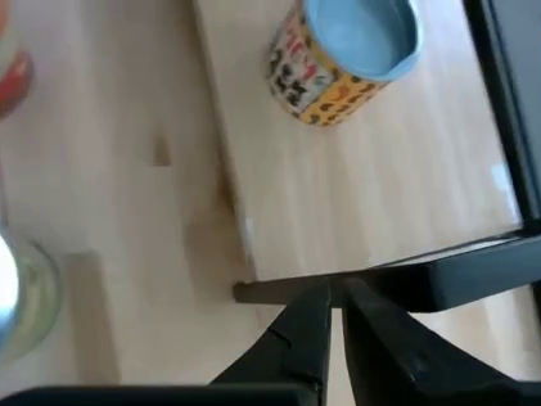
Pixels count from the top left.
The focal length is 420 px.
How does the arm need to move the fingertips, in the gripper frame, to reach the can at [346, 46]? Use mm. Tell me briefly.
Looks like 9 mm right, 67 mm up and 119 mm forward.
